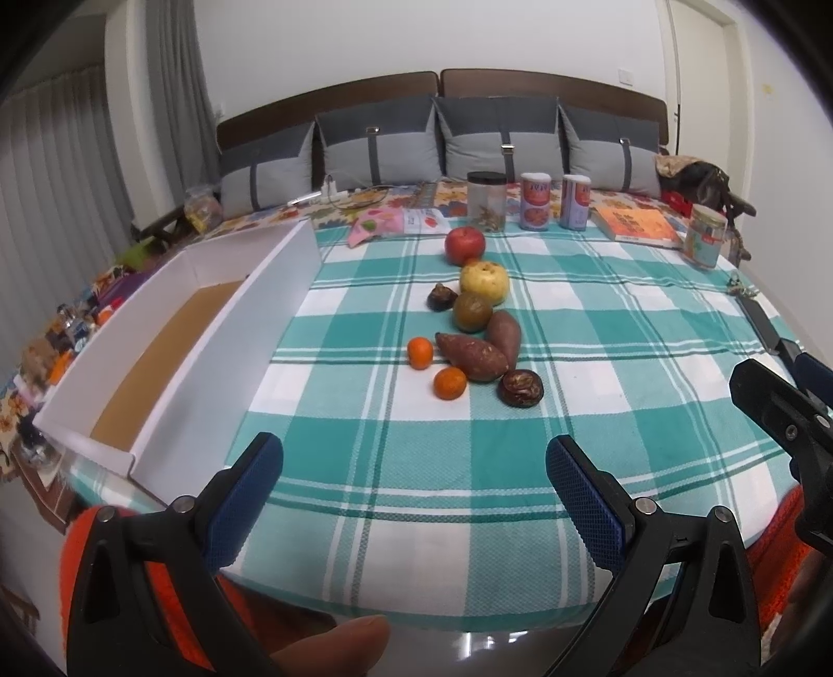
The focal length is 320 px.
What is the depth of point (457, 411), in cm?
29.8
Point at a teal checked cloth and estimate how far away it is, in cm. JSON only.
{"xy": [412, 506], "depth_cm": 23.1}
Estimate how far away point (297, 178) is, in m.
1.324
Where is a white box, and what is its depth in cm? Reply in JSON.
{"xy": [183, 440], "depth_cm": 21.5}
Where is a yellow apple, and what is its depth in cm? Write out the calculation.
Position in the image: (487, 278)
Edges: (462, 269), (508, 290)
Size in pixels = sqrt((508 - 462)^2 + (290 - 269)^2) = 51 px
Actual size ≈ 6.6 cm
Depth = focal length * actual size / size in pixels = 320 * 6.6 / 51 = 41.4 cm
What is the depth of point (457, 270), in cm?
50.6
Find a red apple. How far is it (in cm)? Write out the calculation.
Position in the image: (464, 243)
Edges: (445, 249), (485, 241)
Size in pixels = sqrt((485 - 445)^2 + (249 - 241)^2) = 41 px
Actual size ≈ 6.6 cm
Depth = focal length * actual size / size in pixels = 320 * 6.6 / 41 = 51.5 cm
